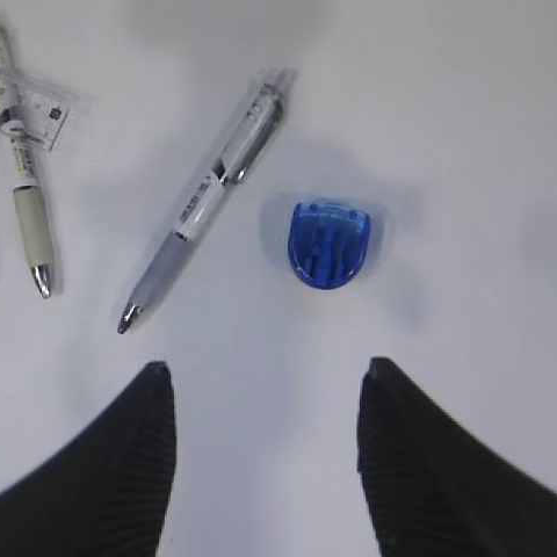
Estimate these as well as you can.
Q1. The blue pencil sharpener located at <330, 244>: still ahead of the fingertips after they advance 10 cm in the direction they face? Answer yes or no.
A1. Yes.

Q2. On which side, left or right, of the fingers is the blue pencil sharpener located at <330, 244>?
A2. Right.

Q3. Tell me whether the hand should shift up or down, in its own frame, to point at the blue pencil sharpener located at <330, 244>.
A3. Down.

